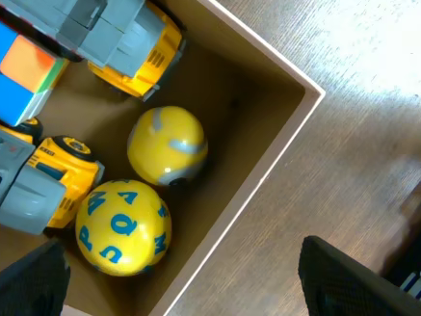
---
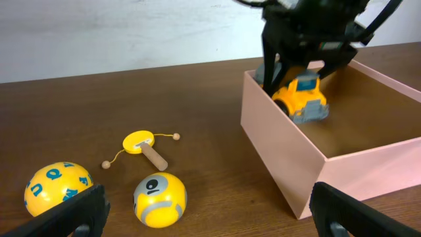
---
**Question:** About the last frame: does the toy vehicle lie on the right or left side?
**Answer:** right

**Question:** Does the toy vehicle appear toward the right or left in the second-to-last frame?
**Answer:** left

